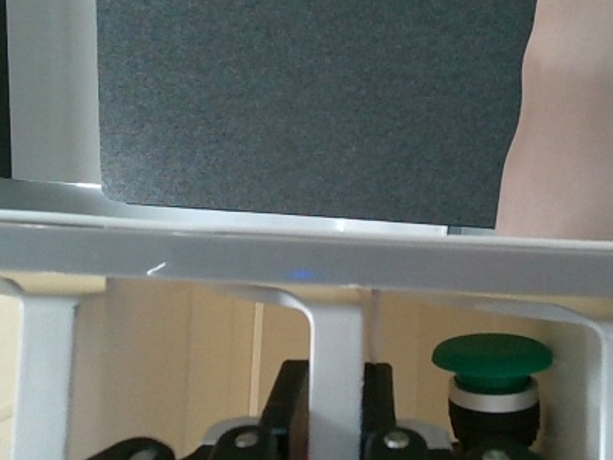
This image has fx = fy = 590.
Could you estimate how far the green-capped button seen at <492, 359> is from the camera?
approximately 7.0 inches

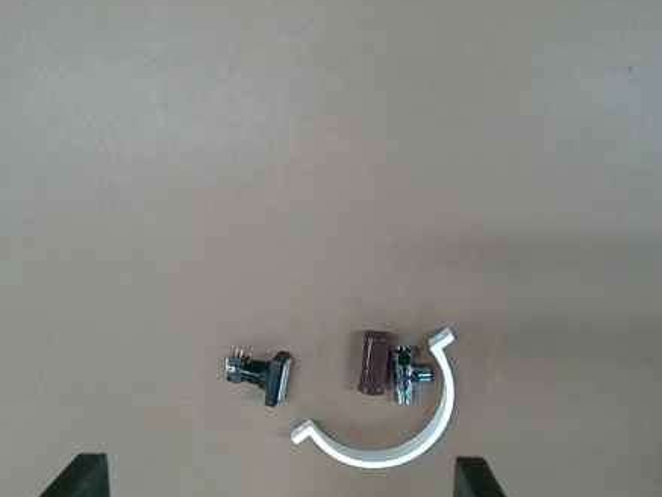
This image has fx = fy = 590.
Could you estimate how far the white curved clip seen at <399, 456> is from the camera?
approximately 23.9 inches

